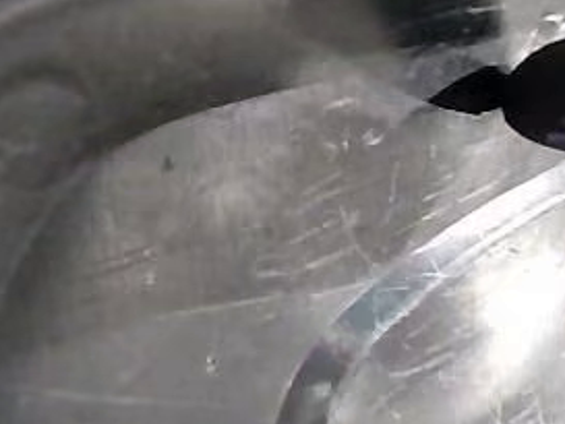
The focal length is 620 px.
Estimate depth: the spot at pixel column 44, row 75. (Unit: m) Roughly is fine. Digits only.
0.07

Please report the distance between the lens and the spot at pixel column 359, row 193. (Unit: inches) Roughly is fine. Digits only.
4

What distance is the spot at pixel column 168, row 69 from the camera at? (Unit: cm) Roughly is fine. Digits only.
7

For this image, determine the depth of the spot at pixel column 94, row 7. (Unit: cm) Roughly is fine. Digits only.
7

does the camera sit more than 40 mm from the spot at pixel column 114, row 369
yes

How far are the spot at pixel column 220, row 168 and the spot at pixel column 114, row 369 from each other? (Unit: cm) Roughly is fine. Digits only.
3

